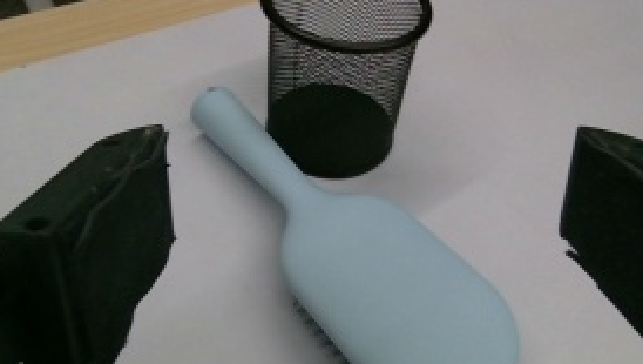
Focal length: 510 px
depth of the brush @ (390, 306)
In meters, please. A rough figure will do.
Relative to the camera, the brush @ (390, 306) sits at a depth of 0.21 meters.
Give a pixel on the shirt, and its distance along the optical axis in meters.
I don't see any shirt in this image.
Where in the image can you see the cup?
(343, 59)
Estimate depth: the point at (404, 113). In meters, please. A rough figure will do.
The point at (404, 113) sits 0.35 meters from the camera.
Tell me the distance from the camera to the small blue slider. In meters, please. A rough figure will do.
There isn't a small blue slider in this view.
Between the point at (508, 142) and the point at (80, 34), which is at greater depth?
Measured from the camera, the farther of the point at (508, 142) and the point at (80, 34) is the point at (80, 34).
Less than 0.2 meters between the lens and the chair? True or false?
I don't see the chair anywhere in the frame.
